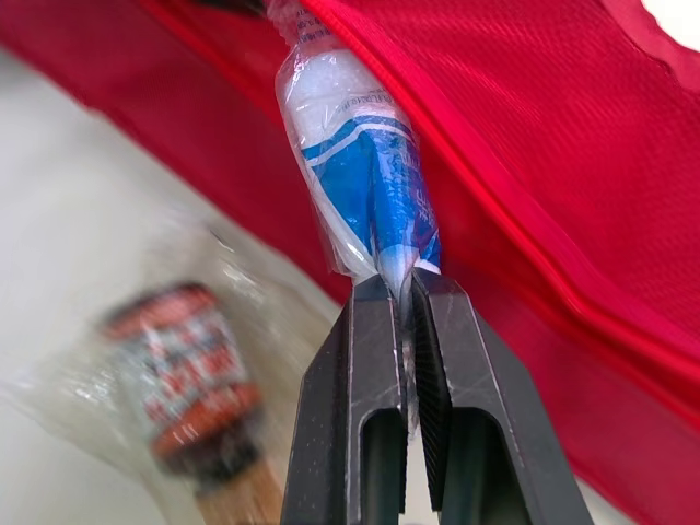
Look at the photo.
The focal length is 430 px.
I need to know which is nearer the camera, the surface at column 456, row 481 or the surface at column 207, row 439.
The nearer one is the surface at column 456, row 481.
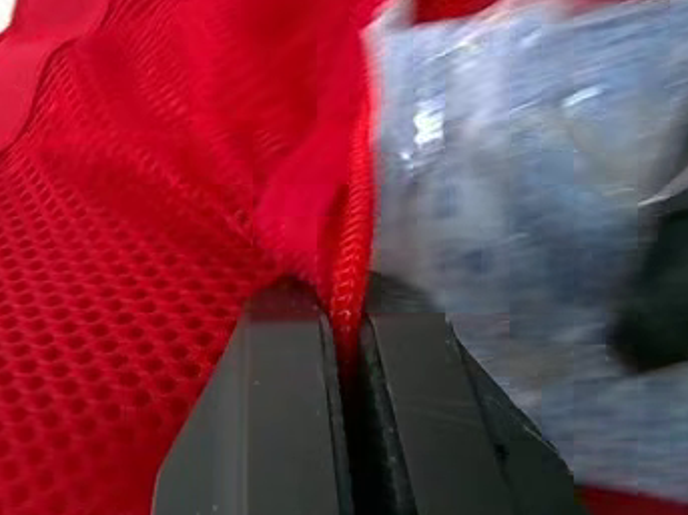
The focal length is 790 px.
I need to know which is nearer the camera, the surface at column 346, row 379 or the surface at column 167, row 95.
The nearer one is the surface at column 346, row 379.
